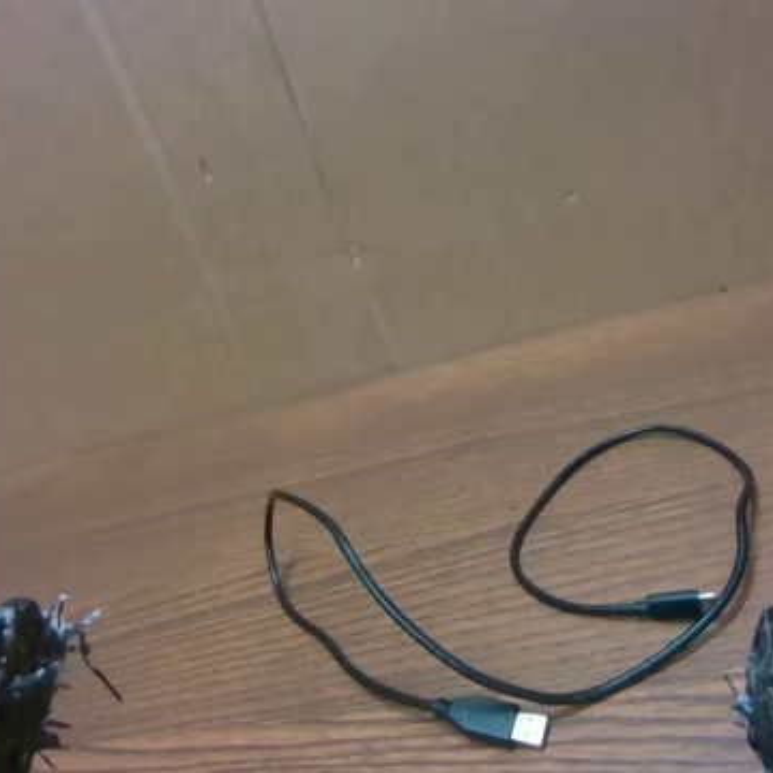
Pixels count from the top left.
How much should the hand move in the plane at right angles to the fingers to point right at the flat plug at (516, 726)? Report lengths in cm. Answer: right by 4.2 cm, then down by 17.5 cm
How far forward is the flat plug at (516, 726), measured from the fingertips along where the gripper points? Report lengths in cm. Answer: 12.9 cm
